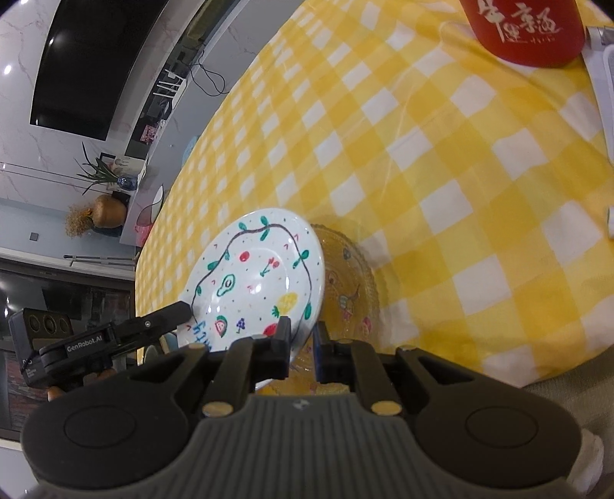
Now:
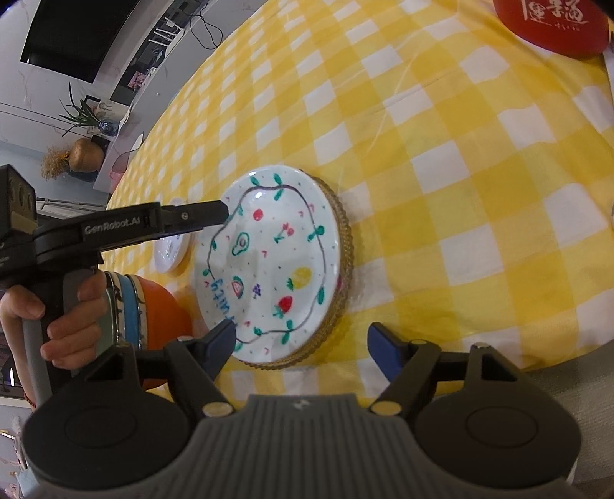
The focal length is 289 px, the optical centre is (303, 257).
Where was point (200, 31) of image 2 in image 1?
[202, 80]
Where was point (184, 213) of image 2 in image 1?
moved
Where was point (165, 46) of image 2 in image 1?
[171, 98]
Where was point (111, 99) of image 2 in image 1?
[126, 154]
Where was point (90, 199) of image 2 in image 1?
[119, 253]
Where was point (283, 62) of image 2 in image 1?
[289, 115]
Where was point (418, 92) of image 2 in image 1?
[417, 135]
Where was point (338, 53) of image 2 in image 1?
[339, 101]
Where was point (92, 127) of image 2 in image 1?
[111, 183]
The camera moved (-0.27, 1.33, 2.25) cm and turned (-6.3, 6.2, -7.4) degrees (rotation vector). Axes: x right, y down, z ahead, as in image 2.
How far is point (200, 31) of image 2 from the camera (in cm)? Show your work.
In image 1: (202, 80)
Lens distortion: too large to triangulate
Estimated depth: about 119.7 cm
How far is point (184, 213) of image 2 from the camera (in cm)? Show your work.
In image 1: it moved, so can't triangulate
Estimated depth: about 18.0 cm
